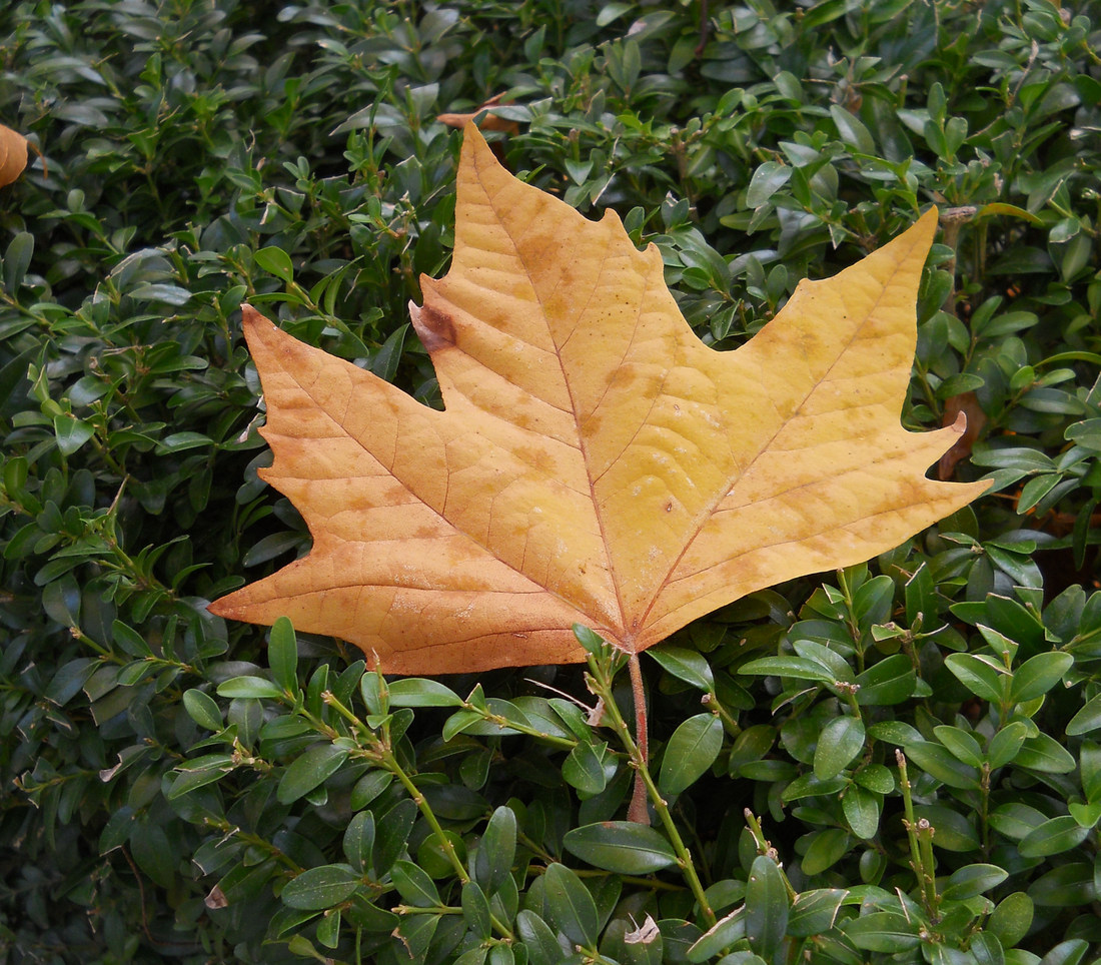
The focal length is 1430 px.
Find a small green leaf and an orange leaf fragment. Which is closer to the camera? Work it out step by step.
Small green leaf: at (621, 847), depth ≈ 29.2 cm
Orange leaf fragment: at (586, 445), depth ≈ 32.6 cm
Depths: 29.2 < 32.6
Answer: small green leaf
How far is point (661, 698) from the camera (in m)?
0.329
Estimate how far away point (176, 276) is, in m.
0.394
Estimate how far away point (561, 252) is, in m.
0.336
